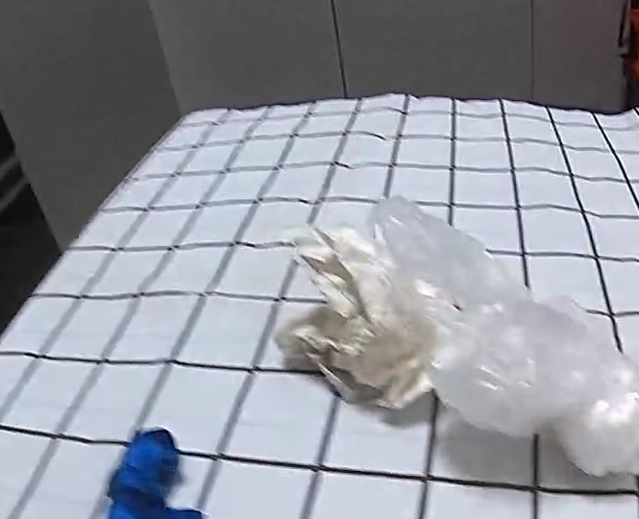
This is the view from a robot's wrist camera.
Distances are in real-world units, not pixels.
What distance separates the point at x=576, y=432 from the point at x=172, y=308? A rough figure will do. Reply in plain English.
Roughly 8 inches in a straight line.
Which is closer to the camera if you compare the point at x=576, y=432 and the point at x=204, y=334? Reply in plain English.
The point at x=576, y=432 is closer to the camera.
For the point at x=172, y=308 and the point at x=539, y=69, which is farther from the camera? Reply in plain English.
the point at x=539, y=69
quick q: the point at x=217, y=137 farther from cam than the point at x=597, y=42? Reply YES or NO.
NO
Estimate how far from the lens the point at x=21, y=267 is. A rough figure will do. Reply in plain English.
The depth is 29 inches.
